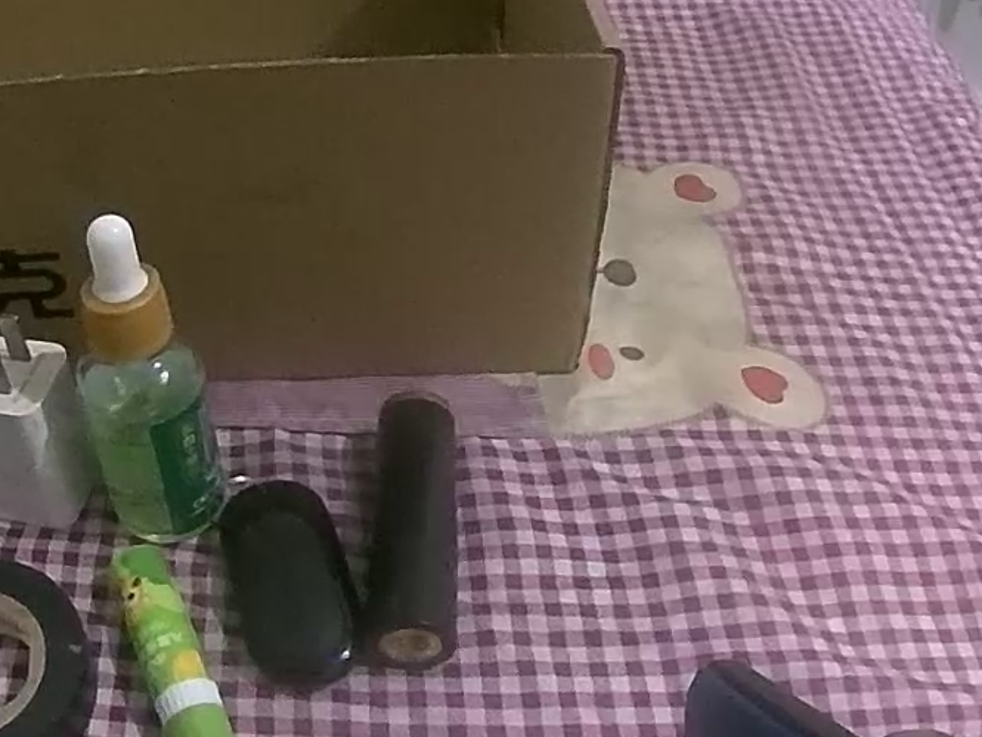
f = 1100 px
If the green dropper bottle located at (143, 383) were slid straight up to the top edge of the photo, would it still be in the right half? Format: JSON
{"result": "no"}

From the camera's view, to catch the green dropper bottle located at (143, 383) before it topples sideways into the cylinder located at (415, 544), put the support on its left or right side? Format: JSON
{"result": "right"}

